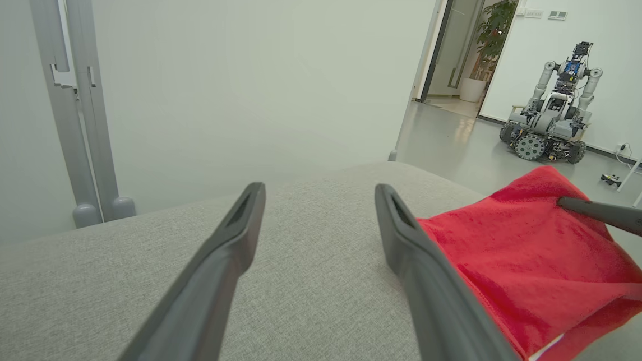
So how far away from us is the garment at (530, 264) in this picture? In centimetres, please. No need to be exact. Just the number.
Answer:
28
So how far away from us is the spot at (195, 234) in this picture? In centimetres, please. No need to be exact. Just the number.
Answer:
30
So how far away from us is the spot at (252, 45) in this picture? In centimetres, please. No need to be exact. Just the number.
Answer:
60
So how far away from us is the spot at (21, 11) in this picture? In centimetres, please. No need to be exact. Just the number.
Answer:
35
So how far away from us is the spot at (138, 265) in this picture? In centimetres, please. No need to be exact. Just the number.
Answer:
24
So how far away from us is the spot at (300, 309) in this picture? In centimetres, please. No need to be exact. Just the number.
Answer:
23
